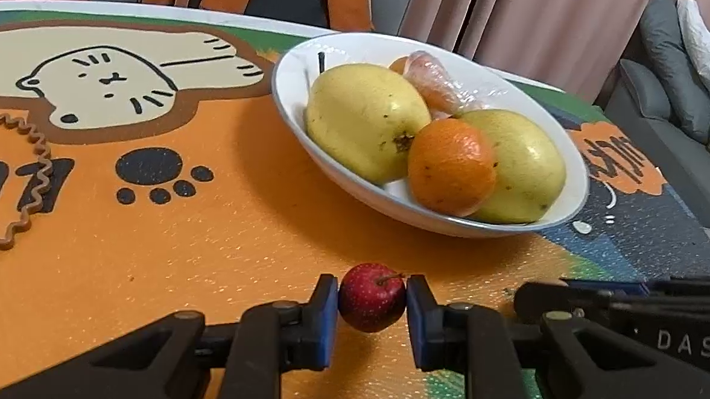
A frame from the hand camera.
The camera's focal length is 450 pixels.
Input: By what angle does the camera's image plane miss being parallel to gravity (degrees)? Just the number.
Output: 40
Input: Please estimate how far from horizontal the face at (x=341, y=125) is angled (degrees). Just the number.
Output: 66
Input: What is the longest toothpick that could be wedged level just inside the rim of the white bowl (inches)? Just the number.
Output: 7.6
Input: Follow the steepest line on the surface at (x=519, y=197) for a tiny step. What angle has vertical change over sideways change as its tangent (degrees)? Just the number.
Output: 70
